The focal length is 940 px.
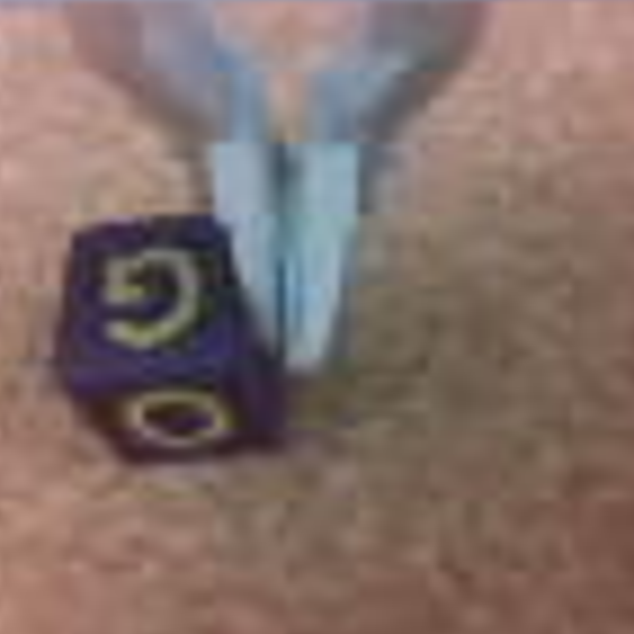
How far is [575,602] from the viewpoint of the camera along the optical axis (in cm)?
17.2

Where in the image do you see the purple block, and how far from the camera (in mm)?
(165,343), 153 mm

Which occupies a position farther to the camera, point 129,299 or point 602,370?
point 602,370

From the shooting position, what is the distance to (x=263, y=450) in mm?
185

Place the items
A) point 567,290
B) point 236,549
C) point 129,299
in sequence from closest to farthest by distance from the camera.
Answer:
point 129,299 < point 236,549 < point 567,290

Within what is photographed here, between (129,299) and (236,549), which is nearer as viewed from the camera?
(129,299)

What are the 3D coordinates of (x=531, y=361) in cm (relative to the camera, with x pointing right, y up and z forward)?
(4.5, -0.9, 19.8)

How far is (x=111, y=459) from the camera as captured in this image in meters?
0.19

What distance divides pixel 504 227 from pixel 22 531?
0.402 feet

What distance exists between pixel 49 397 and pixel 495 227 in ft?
0.35

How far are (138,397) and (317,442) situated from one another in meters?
0.04

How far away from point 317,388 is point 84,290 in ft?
0.19

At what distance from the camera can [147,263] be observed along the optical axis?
16.0 cm

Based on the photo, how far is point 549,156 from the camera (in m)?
0.23

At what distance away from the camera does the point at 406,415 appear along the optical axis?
193 millimetres

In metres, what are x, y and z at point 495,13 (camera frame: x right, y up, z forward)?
(0.048, 0.082, 0.254)

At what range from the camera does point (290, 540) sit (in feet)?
0.59

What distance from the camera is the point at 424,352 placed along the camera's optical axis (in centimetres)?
20.1
